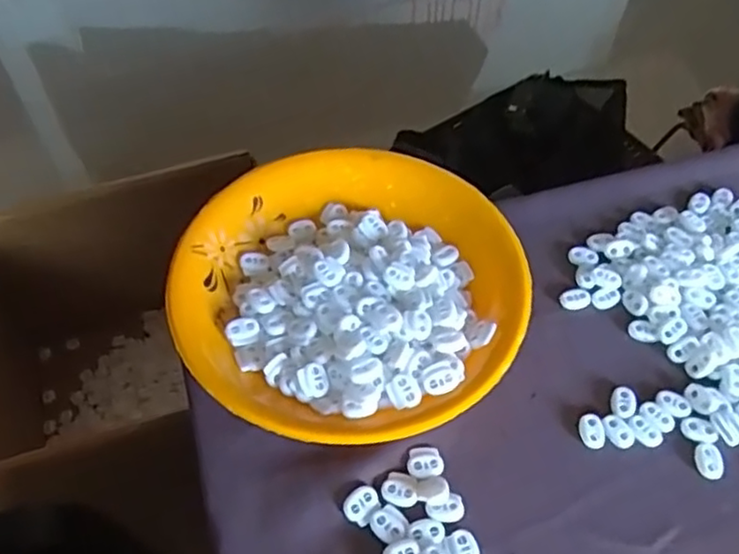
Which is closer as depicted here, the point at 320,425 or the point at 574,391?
the point at 320,425

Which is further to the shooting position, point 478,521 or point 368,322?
point 368,322

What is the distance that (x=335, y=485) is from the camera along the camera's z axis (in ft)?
1.316

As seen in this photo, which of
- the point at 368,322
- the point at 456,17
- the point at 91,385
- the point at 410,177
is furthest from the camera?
the point at 456,17

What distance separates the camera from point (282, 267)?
0.476 metres

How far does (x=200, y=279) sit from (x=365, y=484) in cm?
18.3

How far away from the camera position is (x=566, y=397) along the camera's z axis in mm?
445

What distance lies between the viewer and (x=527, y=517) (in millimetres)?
395

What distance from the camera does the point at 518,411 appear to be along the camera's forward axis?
0.437m

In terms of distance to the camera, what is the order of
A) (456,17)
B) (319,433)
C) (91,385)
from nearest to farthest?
1. (319,433)
2. (91,385)
3. (456,17)

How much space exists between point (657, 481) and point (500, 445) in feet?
0.325

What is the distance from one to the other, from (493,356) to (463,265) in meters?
0.094

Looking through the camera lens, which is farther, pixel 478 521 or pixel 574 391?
pixel 574 391

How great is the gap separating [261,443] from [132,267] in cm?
72.5

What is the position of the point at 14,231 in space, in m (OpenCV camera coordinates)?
(-0.482, -0.062, 0.888)

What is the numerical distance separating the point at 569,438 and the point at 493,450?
5.3 centimetres

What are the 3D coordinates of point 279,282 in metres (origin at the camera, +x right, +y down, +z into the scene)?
(-0.065, 0.004, 0.471)

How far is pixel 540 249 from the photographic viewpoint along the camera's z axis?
515 millimetres

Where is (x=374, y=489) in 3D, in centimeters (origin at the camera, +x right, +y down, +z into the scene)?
(0.3, 13.0, 39.9)

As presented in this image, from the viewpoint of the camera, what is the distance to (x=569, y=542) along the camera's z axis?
1.271 feet

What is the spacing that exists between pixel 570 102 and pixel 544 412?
51.3 cm

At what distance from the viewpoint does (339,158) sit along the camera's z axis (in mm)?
533

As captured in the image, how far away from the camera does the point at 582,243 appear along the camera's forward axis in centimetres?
52.0
